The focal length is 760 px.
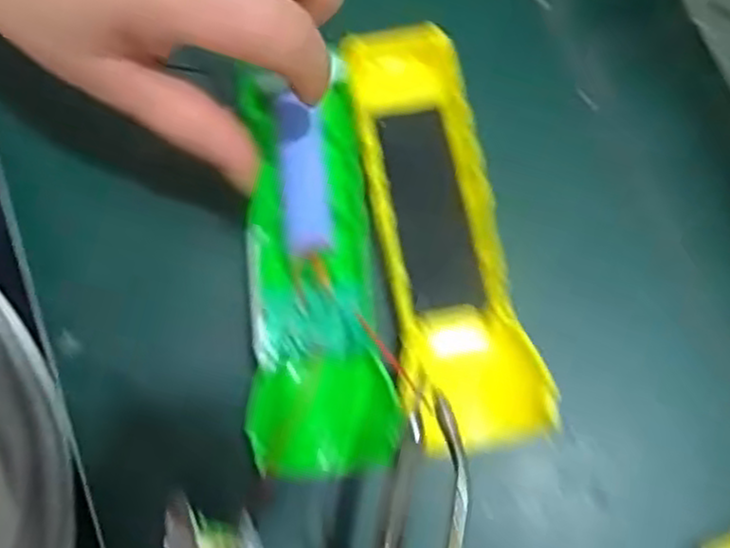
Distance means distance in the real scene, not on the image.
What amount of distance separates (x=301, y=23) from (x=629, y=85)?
17.1cm

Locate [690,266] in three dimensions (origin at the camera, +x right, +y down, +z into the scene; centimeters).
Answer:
(13.4, -0.3, 31.2)

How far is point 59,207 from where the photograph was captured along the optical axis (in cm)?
31.4

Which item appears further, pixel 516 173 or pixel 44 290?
pixel 516 173

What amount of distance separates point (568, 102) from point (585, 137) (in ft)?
0.056

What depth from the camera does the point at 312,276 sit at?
0.277 metres

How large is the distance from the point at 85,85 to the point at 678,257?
236 millimetres

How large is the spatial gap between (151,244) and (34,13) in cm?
11.4

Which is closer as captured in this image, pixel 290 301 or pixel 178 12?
pixel 178 12

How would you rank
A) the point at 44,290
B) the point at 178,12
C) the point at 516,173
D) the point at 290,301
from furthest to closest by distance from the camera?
the point at 516,173
the point at 44,290
the point at 290,301
the point at 178,12

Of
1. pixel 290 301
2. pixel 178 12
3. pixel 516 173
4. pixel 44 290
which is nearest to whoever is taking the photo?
pixel 178 12

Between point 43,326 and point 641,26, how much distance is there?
282 mm

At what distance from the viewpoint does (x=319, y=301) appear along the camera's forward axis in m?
0.276

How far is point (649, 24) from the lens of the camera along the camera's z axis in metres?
0.332

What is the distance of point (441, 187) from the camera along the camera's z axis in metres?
0.477

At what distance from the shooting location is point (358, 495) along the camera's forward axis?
284mm

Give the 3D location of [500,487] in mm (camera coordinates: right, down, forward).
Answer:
(54, 86, 306)

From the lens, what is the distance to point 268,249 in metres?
0.280

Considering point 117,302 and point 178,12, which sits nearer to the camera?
point 178,12

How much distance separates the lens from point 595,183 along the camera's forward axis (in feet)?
1.076

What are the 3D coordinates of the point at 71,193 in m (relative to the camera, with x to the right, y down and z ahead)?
(-0.122, -0.033, 0.315)

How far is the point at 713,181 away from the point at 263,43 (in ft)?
0.664

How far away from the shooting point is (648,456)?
0.972 ft
